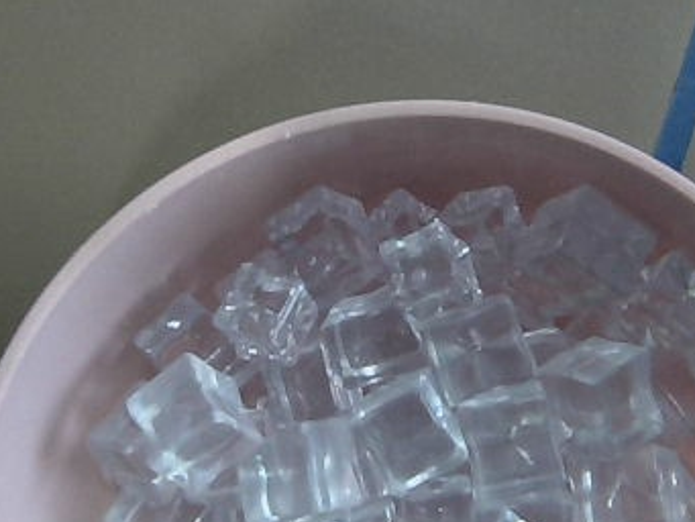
1. To centre the ice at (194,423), which direction would be counterproductive to pan, right or left?
Right.
2. Rotating the image by a full turn, which half holds the ice, right or left?
Left.
